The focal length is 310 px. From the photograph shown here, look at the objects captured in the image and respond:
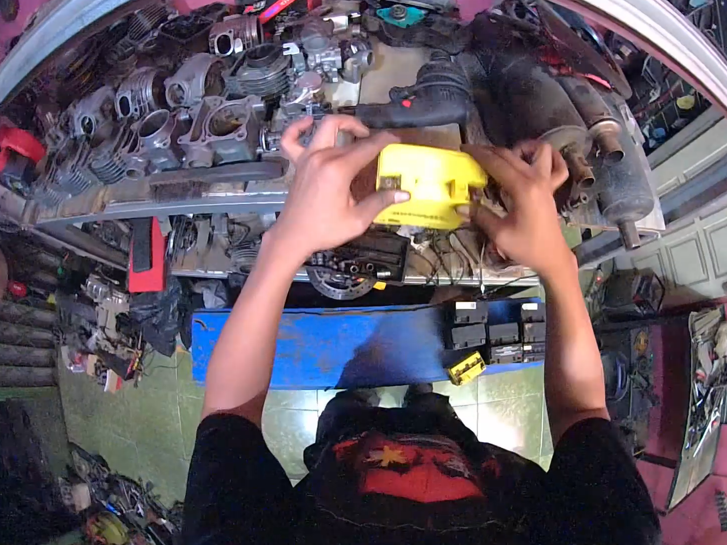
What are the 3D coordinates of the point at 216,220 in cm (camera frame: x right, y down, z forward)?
(-41.4, -14.3, 78.8)

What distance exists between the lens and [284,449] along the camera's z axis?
1307 millimetres

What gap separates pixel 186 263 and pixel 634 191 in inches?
50.95

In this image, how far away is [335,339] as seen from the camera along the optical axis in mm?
961

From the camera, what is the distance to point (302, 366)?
0.968 m

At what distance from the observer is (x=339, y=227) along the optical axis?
0.289 m

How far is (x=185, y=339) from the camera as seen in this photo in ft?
4.231

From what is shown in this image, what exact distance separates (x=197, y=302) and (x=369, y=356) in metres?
0.835

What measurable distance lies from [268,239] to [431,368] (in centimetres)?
83.9

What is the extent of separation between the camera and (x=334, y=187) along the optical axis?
27.3 centimetres

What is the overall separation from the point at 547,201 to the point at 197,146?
18.74 inches

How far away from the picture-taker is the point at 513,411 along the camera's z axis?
53.40 inches

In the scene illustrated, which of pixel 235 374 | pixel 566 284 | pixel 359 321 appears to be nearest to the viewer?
pixel 566 284

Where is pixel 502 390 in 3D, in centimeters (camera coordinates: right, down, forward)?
(70.9, 62.3, 140.0)

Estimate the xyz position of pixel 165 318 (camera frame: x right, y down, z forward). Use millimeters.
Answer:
(-893, 206, 1165)

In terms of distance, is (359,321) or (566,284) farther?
(359,321)

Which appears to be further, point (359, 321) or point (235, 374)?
point (359, 321)

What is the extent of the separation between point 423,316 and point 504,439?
37.11 inches

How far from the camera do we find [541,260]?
0.271 m

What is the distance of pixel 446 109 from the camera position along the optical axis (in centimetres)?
40.4

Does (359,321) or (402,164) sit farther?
(359,321)

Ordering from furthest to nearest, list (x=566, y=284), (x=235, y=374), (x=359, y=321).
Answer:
(x=359, y=321) → (x=235, y=374) → (x=566, y=284)

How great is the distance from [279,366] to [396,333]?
16.31 inches
